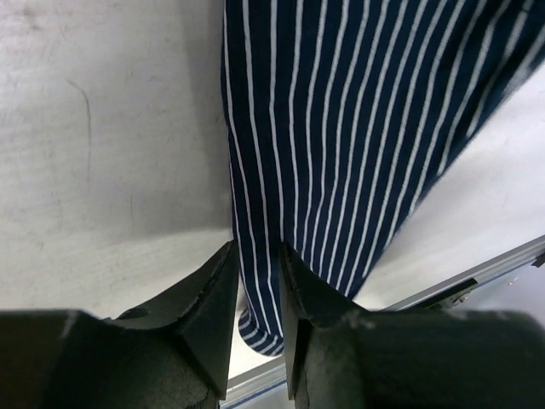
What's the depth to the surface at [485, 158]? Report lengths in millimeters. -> 225mm.
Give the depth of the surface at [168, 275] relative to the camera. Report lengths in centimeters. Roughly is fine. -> Around 16cm.
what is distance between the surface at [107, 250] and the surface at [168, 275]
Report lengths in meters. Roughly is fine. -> Somewhere around 0.04m.
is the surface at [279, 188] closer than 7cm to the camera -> Nope.
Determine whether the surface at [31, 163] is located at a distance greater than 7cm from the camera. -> Yep.
